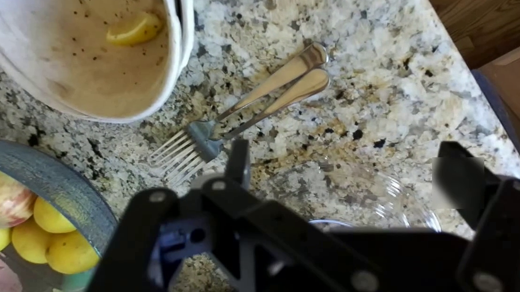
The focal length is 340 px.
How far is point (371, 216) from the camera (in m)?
0.364
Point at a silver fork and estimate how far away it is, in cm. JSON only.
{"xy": [310, 59], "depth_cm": 29.6}
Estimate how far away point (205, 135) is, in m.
0.355
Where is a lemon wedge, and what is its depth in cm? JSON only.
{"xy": [134, 29], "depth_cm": 28.0}
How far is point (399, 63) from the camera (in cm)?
28.5
